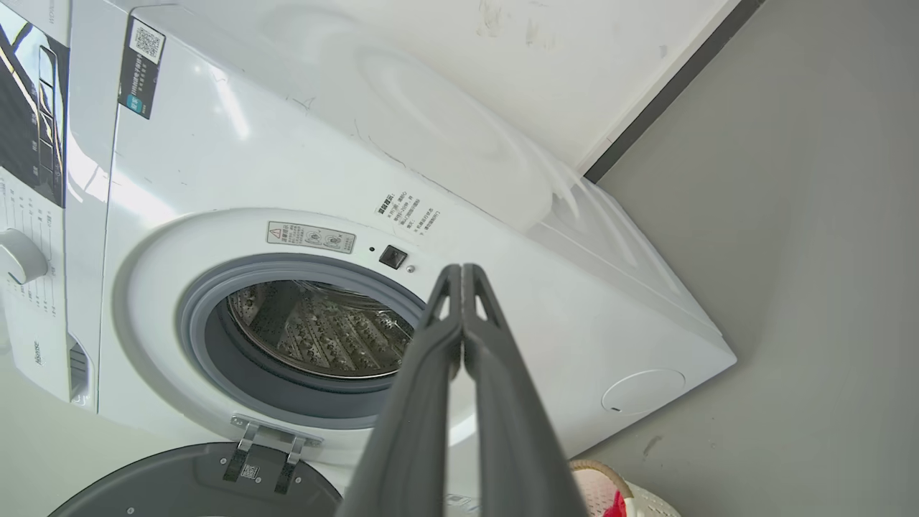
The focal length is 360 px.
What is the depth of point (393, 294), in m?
0.392
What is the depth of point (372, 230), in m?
0.343
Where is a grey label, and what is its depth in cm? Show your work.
Location: (295, 234)
Edges: (267, 231), (353, 242)
Apparent span = sqrt((353 - 267)**2 + (242 - 231)**2) = 87 px
Real span ~ 8.3 cm
Depth = focal length * real span / apparent span = 360 * 8.3 / 87 = 34.3 cm
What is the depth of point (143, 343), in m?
0.436
